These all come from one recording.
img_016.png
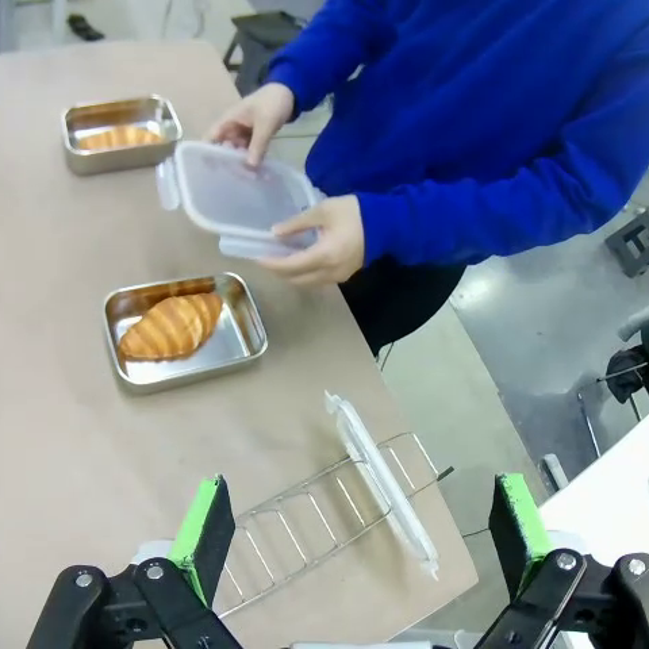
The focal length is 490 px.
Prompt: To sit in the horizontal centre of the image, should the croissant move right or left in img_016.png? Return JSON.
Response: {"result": "right"}

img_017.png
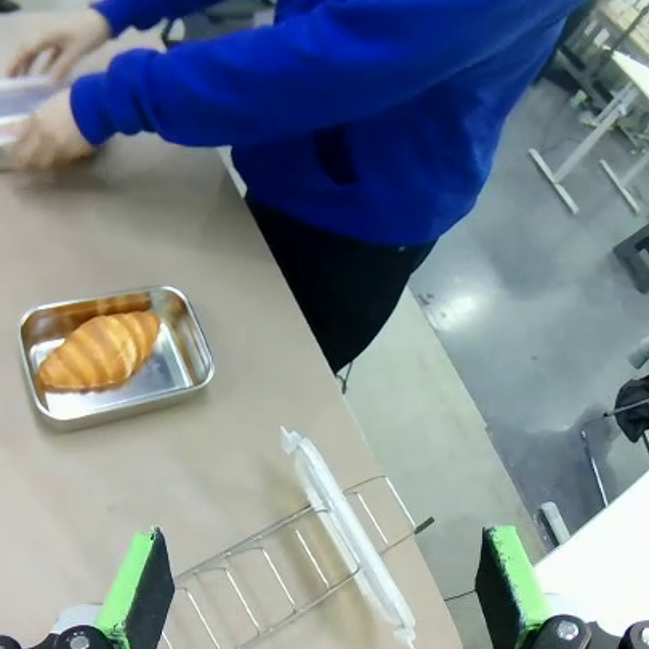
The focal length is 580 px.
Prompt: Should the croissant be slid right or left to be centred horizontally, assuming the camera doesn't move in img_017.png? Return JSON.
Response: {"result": "right"}

